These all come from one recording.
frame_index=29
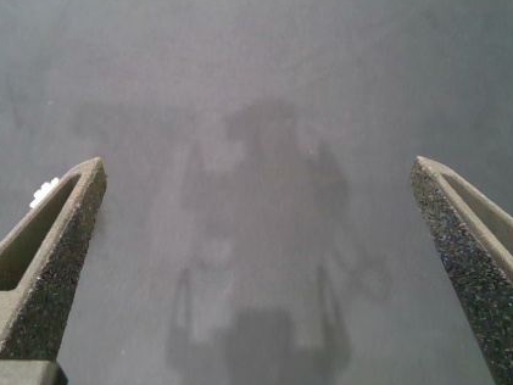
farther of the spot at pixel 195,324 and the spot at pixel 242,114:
The spot at pixel 242,114.
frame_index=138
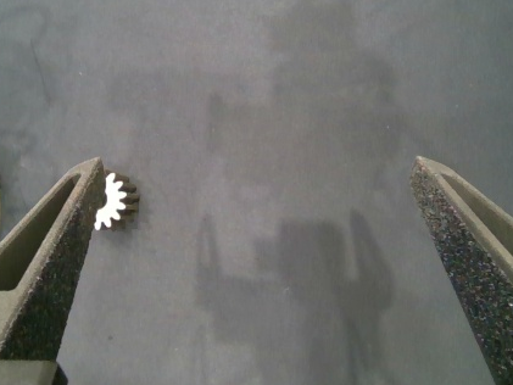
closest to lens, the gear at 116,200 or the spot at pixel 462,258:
The spot at pixel 462,258.
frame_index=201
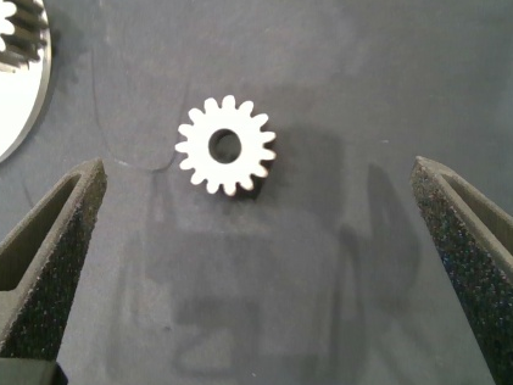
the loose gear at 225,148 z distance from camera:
7.2 inches.
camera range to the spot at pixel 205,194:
7.6 inches.
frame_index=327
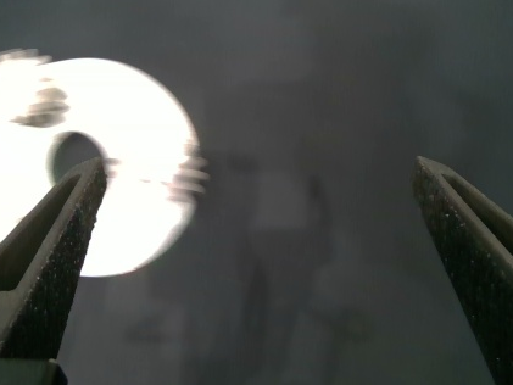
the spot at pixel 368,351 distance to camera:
10.7 inches.
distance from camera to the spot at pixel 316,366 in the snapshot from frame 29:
11.3 inches.
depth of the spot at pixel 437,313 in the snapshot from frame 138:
10.7 inches.
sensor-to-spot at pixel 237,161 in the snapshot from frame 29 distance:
12.8 inches.
